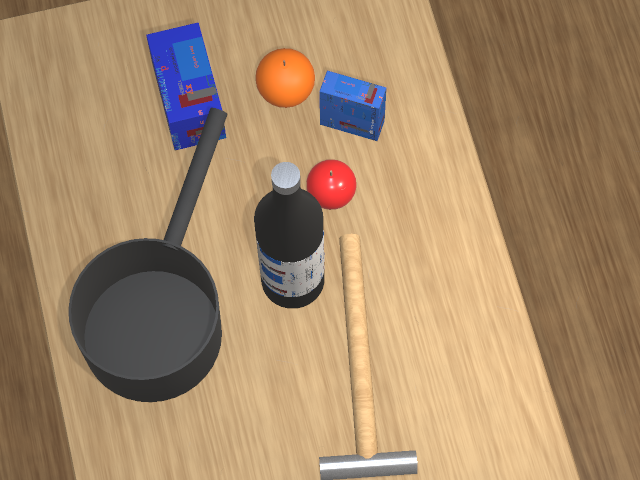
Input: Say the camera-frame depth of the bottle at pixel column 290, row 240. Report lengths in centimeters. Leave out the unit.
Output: 183
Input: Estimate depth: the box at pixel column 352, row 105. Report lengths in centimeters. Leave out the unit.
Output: 202
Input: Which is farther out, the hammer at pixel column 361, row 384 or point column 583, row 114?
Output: point column 583, row 114
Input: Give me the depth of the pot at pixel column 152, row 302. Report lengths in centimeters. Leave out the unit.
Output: 201
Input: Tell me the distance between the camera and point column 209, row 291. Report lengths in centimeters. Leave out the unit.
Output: 198
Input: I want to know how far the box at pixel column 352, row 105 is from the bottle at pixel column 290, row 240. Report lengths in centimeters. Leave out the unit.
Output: 26
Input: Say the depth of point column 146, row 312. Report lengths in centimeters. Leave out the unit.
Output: 200
